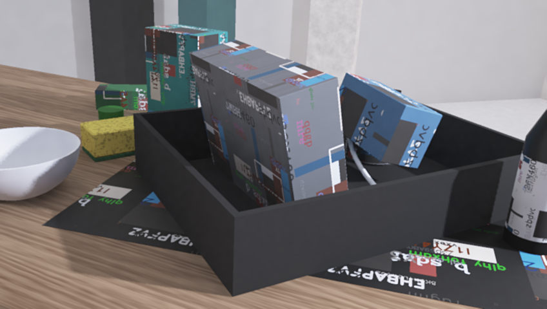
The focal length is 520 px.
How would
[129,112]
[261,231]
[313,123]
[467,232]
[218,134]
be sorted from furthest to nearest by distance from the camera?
[129,112], [218,134], [467,232], [313,123], [261,231]

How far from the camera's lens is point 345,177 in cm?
52.1

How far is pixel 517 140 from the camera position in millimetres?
629

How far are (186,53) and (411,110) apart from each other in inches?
12.68

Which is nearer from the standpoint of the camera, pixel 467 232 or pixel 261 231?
pixel 261 231

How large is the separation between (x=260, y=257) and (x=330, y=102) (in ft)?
0.51

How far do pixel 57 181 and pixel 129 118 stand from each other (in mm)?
190

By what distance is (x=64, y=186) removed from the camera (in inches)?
24.50

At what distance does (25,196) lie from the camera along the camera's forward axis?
22.26 inches

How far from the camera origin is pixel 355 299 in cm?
44.4

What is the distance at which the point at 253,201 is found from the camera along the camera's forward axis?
0.60m

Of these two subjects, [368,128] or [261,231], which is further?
[368,128]

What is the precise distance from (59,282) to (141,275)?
68 mm

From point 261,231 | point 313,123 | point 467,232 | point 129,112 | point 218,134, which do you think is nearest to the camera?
point 261,231

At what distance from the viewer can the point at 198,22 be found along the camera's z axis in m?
2.23

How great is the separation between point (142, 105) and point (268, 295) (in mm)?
569

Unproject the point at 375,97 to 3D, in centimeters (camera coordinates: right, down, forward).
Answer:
(12.4, -6.9, 63.7)

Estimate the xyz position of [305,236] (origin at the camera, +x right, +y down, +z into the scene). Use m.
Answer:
(0.028, 0.071, 0.455)

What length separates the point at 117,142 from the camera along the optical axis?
27.61 inches

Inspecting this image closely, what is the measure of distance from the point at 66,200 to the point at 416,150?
1.350 ft

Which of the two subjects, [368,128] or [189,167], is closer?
[189,167]

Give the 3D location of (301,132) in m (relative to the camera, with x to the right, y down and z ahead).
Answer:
(0.026, -0.020, 0.476)

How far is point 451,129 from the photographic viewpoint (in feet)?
2.35
